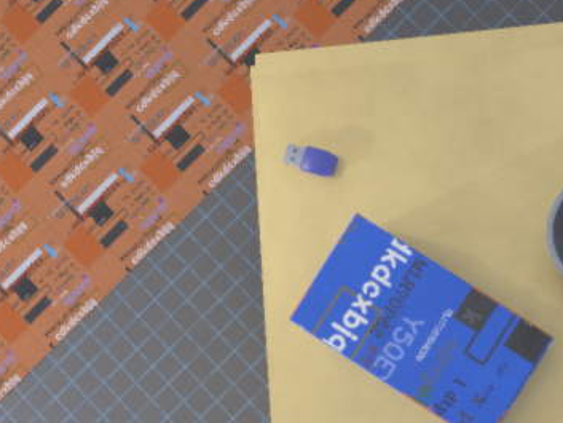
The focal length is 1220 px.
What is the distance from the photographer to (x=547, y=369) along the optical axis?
71.1 cm

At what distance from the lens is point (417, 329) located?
0.661m

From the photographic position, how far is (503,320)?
652 mm

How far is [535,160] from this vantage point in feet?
2.395

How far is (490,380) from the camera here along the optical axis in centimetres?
64.9

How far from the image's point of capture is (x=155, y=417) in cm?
119.6

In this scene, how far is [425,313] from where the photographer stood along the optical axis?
0.661 meters
